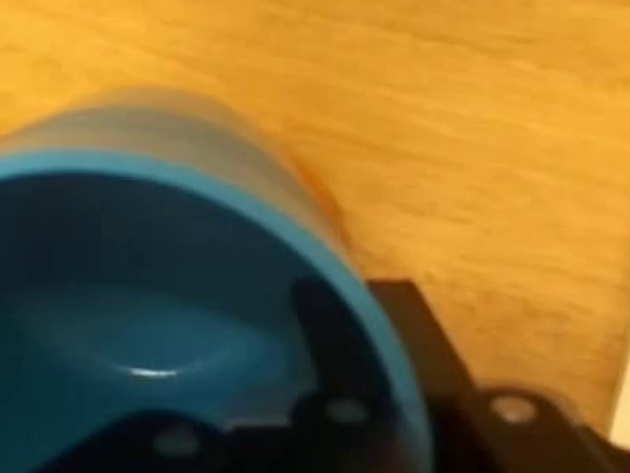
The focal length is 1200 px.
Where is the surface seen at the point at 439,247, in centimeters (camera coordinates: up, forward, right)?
(-0.3, 28.7, 2.8)

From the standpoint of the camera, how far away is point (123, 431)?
0.392 feet

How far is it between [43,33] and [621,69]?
0.441ft

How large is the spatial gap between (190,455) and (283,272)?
99 mm

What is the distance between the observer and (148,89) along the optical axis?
11.36 inches

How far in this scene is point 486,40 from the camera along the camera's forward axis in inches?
10.81

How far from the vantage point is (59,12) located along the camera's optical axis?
0.946 ft

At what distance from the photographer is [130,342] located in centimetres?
22.0

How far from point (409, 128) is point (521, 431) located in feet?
0.526

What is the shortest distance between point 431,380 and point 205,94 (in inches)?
6.25

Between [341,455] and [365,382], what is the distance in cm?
1.8

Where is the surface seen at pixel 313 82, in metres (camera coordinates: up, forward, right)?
(0.036, 0.283, -0.001)

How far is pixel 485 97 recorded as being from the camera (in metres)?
0.277

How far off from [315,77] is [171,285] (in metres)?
0.084

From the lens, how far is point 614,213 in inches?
10.98

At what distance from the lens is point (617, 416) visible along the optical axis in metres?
0.281

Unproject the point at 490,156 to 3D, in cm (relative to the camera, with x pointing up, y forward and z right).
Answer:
(1.8, 28.0, 3.9)

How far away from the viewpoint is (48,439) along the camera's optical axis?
0.660ft
